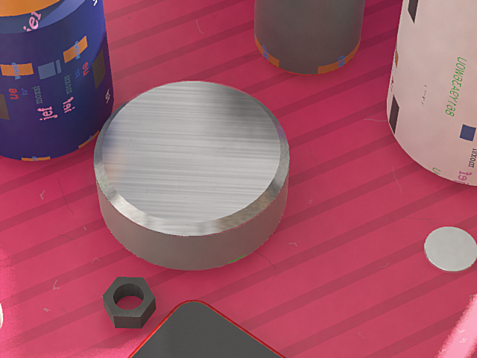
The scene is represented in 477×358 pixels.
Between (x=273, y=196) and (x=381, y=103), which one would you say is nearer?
(x=273, y=196)

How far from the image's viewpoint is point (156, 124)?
52.8 centimetres

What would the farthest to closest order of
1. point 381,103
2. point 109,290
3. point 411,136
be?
1. point 381,103
2. point 411,136
3. point 109,290

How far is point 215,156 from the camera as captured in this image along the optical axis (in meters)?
0.52

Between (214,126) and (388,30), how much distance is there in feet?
0.43

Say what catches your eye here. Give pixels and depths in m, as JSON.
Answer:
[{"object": "nut", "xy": [125, 290], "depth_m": 0.513}]

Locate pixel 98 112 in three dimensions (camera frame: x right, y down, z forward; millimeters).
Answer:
(-64, -30, 552)

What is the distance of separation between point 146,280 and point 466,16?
0.17m

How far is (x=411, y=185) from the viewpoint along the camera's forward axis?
21.77 inches

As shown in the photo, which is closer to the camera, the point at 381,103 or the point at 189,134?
the point at 189,134

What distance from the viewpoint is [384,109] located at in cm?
58.0

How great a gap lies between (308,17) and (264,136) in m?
0.07

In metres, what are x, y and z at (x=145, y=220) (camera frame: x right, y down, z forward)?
(-0.039, 0.017, 0.501)

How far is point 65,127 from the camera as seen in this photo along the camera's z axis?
540 millimetres

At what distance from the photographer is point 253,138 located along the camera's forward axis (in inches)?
20.63

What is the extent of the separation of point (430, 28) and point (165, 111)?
0.12m

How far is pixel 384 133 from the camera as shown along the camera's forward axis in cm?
57.1

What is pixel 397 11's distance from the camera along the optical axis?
0.62m
